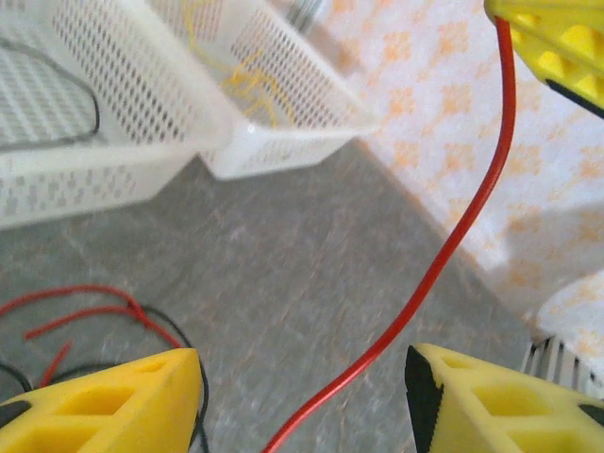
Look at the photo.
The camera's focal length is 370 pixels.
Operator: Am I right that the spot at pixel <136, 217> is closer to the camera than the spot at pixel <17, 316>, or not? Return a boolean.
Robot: false
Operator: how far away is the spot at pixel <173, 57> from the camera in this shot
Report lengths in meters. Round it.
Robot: 0.34 m
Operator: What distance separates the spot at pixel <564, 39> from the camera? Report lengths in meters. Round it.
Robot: 0.09 m
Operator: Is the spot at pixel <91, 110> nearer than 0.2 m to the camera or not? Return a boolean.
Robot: false
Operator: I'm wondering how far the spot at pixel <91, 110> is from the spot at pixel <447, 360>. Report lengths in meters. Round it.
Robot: 0.41 m
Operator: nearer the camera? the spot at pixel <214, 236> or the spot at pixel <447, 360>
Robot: the spot at pixel <447, 360>
